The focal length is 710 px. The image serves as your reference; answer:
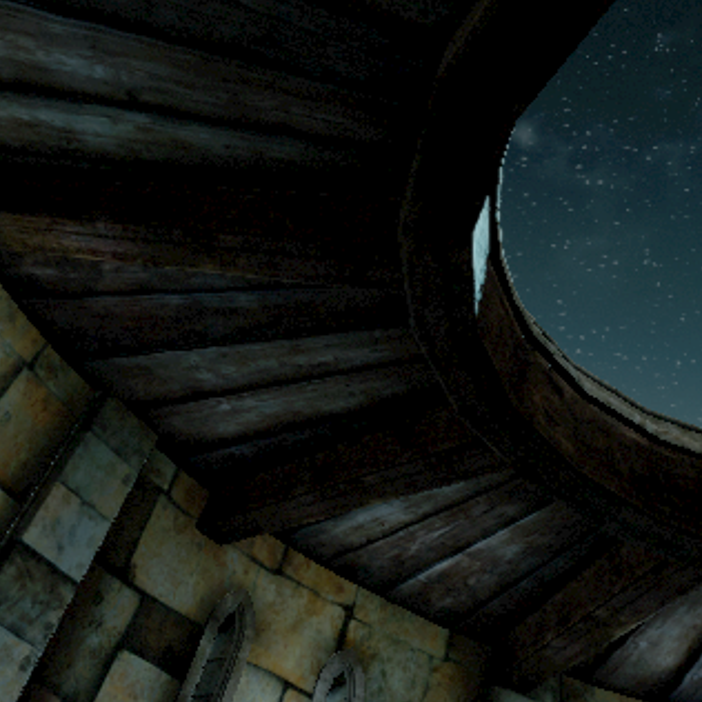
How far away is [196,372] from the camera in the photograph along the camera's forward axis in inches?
162

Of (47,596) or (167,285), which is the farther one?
(47,596)

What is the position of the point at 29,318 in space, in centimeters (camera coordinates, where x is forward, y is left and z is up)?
(417, 193, 21)

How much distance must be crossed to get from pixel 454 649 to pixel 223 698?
6.06ft

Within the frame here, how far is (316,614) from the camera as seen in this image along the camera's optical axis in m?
5.45

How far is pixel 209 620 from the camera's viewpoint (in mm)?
4923

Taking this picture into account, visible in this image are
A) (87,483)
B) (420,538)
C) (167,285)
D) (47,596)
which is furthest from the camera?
(420,538)

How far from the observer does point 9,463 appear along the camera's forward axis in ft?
13.4

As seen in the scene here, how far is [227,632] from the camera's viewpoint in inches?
203

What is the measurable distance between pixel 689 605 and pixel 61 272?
13.4ft

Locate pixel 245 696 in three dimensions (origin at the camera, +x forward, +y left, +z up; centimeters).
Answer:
(495, 70, -220)

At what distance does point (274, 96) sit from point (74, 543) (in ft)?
9.70

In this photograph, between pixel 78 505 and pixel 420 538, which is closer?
pixel 78 505

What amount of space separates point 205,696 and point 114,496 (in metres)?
1.48

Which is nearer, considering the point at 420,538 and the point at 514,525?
the point at 514,525

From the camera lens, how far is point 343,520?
4979 mm

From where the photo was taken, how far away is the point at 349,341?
352cm

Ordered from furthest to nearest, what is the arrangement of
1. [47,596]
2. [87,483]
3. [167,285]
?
[87,483], [47,596], [167,285]

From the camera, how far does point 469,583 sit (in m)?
5.13

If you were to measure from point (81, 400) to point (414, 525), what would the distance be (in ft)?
7.42

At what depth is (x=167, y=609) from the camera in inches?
188

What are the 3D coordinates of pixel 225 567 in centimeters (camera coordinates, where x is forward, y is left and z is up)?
(516, 89, -146)

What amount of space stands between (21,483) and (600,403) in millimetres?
3185
